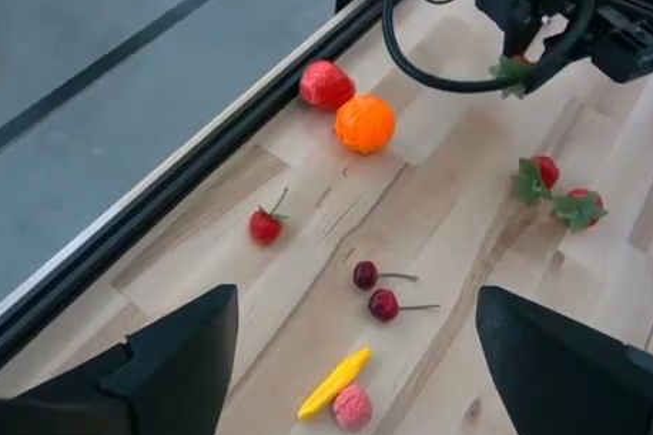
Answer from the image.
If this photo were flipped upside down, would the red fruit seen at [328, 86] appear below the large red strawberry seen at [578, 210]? yes
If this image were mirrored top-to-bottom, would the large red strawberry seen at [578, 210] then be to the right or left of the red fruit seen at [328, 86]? right
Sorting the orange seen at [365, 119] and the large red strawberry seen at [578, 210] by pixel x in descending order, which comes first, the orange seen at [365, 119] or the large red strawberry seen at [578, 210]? the large red strawberry
